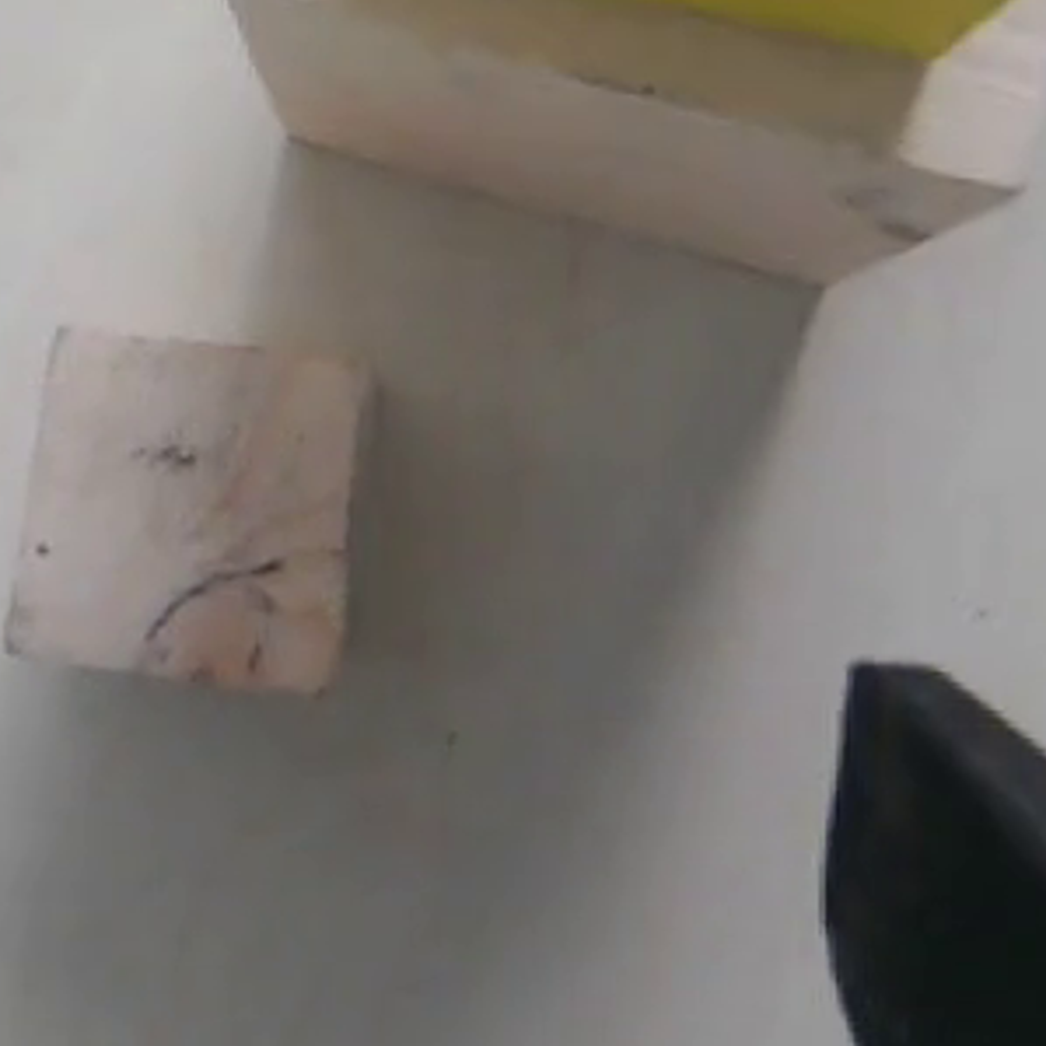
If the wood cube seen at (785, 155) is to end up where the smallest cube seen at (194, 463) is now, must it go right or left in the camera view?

Left.

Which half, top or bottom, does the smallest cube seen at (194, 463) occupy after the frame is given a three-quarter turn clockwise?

Bottom.

